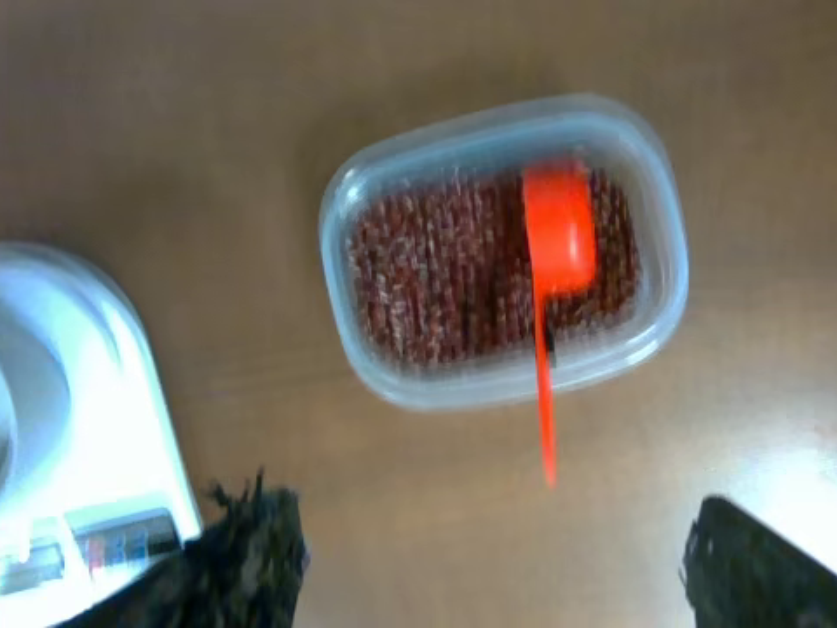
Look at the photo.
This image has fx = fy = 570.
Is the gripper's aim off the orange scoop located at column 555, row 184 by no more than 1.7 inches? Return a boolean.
true
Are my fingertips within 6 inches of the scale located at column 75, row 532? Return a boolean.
false
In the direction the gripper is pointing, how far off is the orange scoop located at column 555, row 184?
About 7.1 inches.
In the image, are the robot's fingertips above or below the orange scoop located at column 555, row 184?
Below.
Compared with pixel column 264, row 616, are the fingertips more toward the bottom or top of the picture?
Top.
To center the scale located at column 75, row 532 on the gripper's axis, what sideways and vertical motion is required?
Left by 9.9 inches, down by 7.2 inches.
